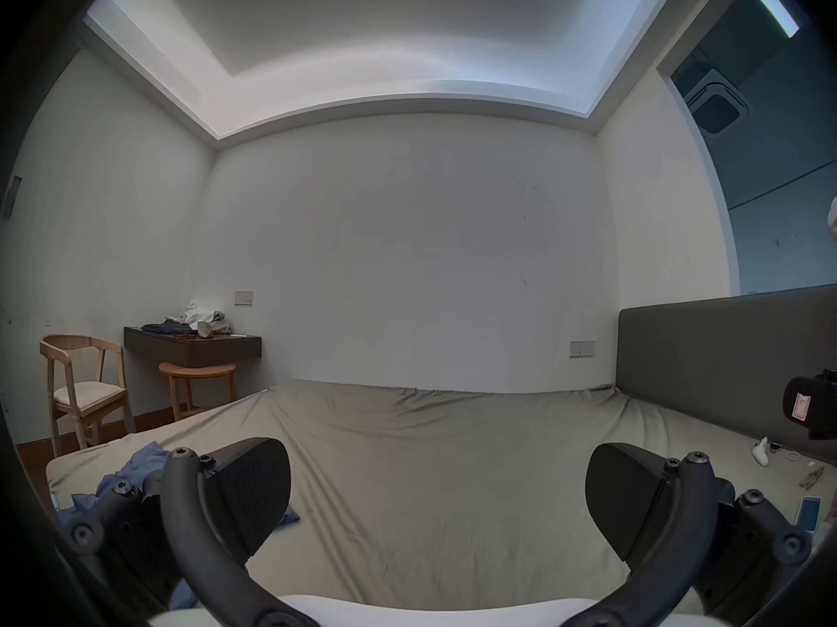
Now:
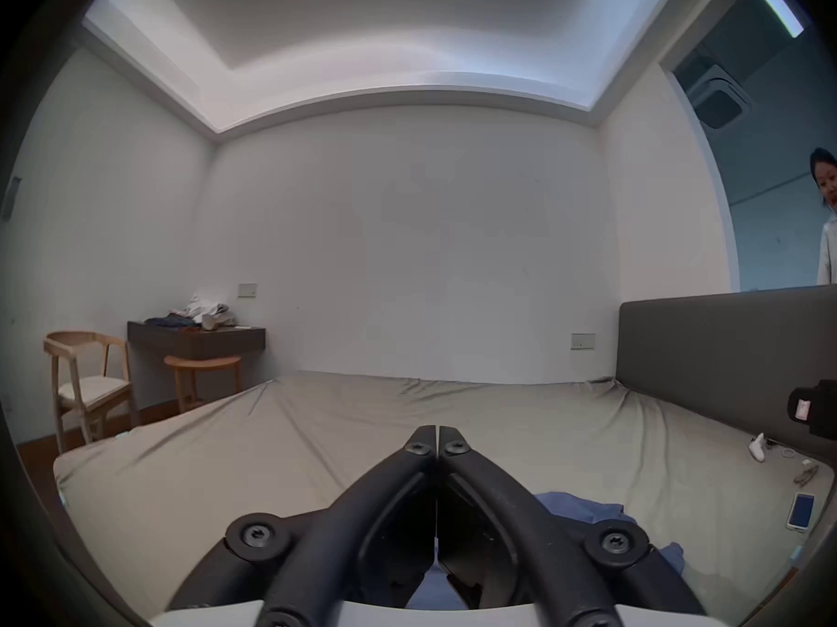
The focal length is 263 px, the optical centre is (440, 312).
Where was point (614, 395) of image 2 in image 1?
[614, 403]
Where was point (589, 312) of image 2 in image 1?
[588, 320]
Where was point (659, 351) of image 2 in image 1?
[659, 358]
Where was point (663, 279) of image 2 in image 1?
[662, 285]
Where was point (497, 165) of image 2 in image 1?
[494, 173]
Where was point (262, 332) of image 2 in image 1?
[258, 340]
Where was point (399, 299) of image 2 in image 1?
[395, 308]
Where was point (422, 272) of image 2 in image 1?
[419, 281]
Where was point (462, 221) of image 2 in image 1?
[459, 229]
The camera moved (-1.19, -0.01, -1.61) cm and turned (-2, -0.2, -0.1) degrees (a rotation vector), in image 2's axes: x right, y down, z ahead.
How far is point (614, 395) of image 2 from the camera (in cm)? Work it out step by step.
In image 1: (614, 403)
Lens distortion: too large to triangulate
Depth ≈ 115.4 cm
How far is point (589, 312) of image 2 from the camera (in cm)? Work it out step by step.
In image 1: (588, 320)
Lens distortion: too large to triangulate
Depth ≈ 148.3 cm
